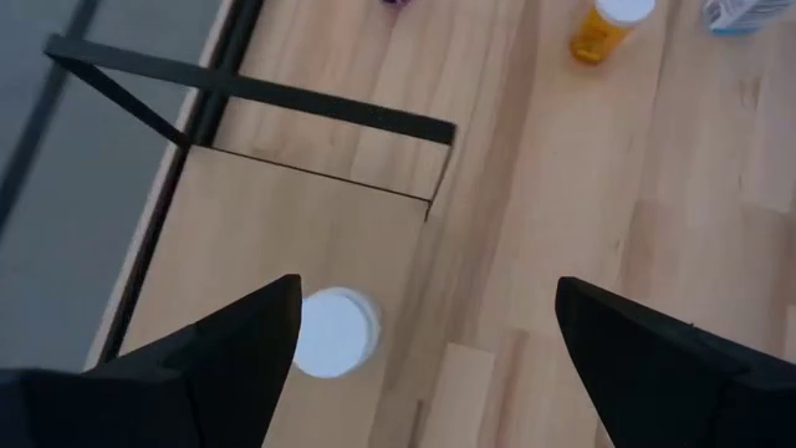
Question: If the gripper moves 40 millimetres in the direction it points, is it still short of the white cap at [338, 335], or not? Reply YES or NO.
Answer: YES

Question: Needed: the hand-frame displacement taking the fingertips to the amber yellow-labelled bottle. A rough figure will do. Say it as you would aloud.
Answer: right one hundred sixty-one millimetres / up one hundred two millimetres / forward two hundred sixty-one millimetres

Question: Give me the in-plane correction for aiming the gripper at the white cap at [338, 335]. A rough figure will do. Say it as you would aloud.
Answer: left forty-two millimetres / down sixty-six millimetres

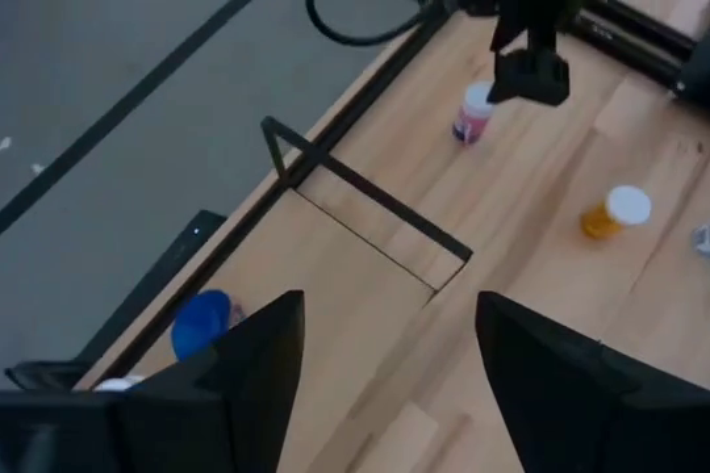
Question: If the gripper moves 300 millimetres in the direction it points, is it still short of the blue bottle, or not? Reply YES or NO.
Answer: NO

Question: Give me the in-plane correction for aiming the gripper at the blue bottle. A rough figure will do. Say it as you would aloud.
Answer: left one hundred thirty-eight millimetres / down one hundred twenty-five millimetres

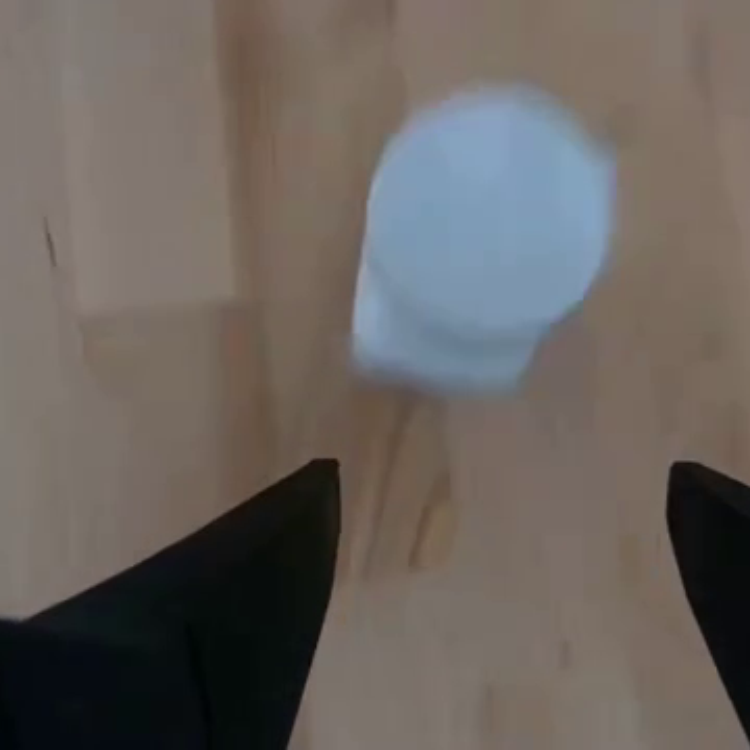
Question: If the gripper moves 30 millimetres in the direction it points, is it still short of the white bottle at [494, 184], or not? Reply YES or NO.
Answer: NO

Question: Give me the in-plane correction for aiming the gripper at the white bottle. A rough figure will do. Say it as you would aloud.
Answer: left four millimetres / up forty-eight millimetres

